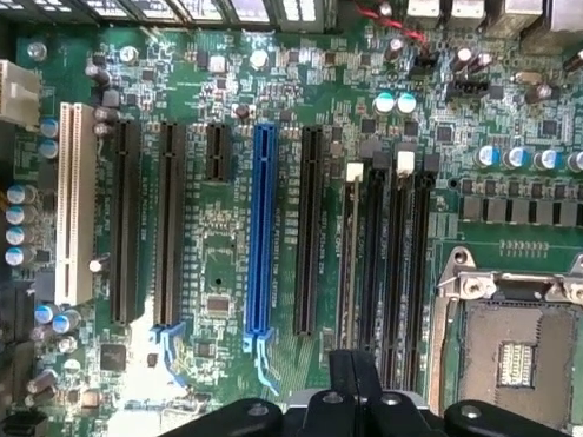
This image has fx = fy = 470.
The distance from the camera to the ram at pixel (348, 259) is 204 millimeters.
The camera is separated from the open CPU socket at pixel (516, 339) by 199 millimeters.
The distance between the lens and the spot at pixel (227, 289) is 211 millimeters.
Looking through the camera, the spot at pixel (194, 375) is about 213 millimeters away.
The distance of the open CPU socket at pixel (516, 339) from the ram at pixel (348, 259) is about 83 millimeters.
Looking through the camera, the spot at pixel (313, 134) is about 201 millimeters away.
